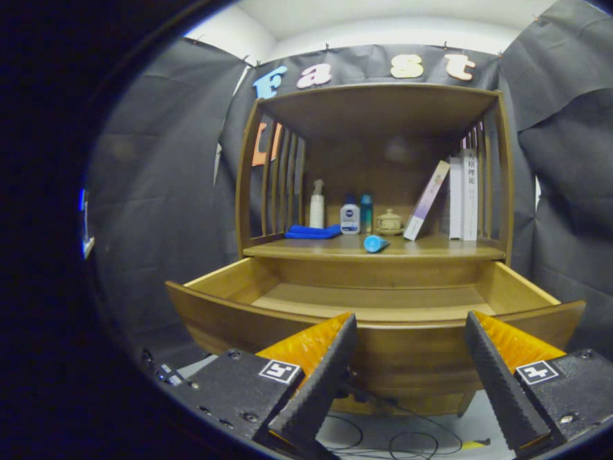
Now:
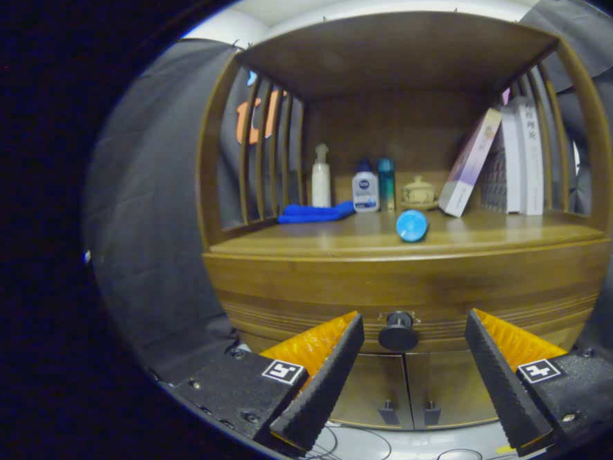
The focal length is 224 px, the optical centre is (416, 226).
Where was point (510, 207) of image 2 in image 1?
[452, 235]
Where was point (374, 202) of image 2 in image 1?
[356, 227]
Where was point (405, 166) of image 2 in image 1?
[380, 200]
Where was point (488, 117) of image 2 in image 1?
[439, 167]
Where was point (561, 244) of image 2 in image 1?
[465, 259]
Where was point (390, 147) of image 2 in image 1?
[370, 184]
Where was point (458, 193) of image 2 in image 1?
[413, 224]
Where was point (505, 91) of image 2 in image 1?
[464, 138]
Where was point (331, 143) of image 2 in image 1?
[326, 178]
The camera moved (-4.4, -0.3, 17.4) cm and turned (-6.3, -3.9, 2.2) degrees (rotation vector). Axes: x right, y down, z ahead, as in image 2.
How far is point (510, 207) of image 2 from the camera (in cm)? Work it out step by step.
Match in image 1: (452, 235)
Lens distortion: too large to triangulate
Estimated depth ≈ 38.0 cm
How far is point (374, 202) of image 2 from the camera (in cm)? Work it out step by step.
Match in image 1: (356, 227)
Lens distortion: small
Without the rotation = (356, 227) rotated by (6.3, 3.9, -2.2) degrees = (371, 204)
Parallax in x = 371 − 374 = -3 px, too small to triangulate
Estimated depth ≈ 50.5 cm
